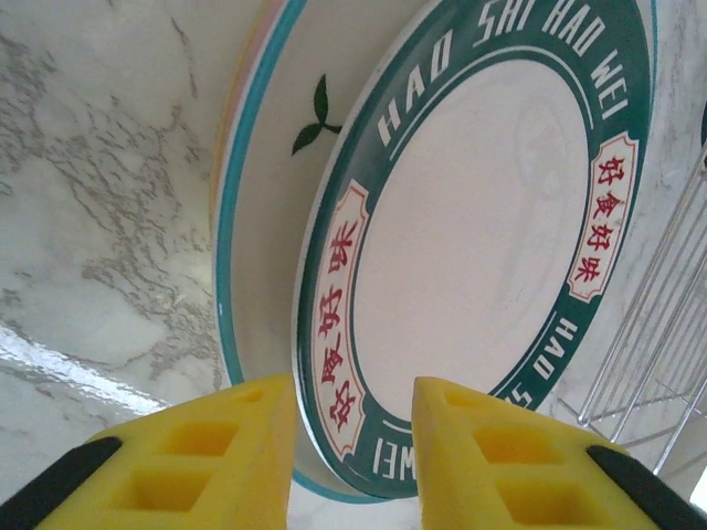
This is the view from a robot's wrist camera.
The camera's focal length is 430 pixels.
I'd like the distance from the camera to point (92, 75).
About 4.2 inches.
How far back from the lens is point (576, 343)?
About 8.1 inches.
Need the farther of point (567, 377) and point (252, 475) from the camera.
Point (567, 377).
Need depth of point (222, 241) from the camera.
About 3.3 inches.
Tell me the distance from the viewpoint to point (411, 455).
About 6.0 inches.
Estimate how far from the lens point (699, 273) is.
About 16.4 inches.
